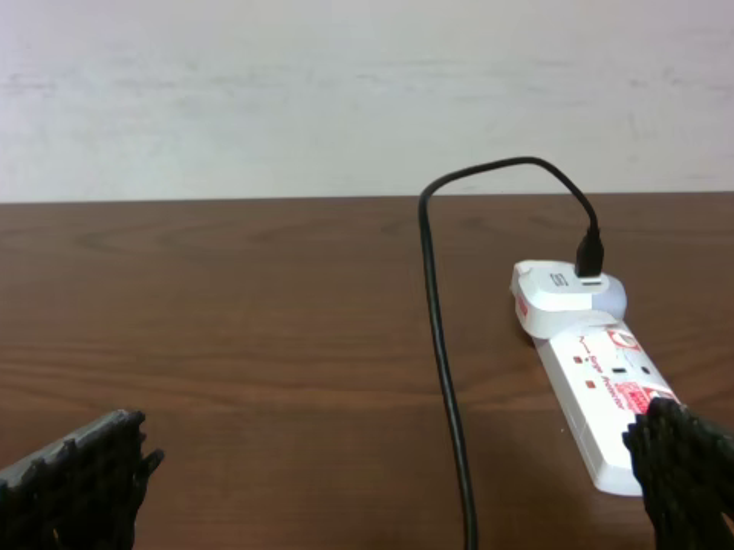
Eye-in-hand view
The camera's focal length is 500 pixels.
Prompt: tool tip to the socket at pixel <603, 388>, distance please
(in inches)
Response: Around 9.7 inches to the socket at pixel <603, 388>.

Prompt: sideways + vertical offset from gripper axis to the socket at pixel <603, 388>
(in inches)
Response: Move 5.3 inches to the right and 4.5 inches down.

